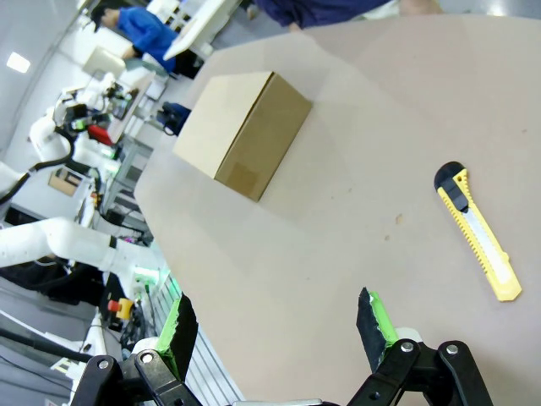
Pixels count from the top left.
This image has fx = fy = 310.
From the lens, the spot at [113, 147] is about 252.4 cm away.
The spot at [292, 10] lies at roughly 62.9 cm from the camera.
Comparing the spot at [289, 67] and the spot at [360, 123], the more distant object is the spot at [289, 67].
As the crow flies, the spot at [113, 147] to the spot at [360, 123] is 268.2 cm.
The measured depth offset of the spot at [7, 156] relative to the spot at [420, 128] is 389.2 cm.
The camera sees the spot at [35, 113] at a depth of 432.8 cm.
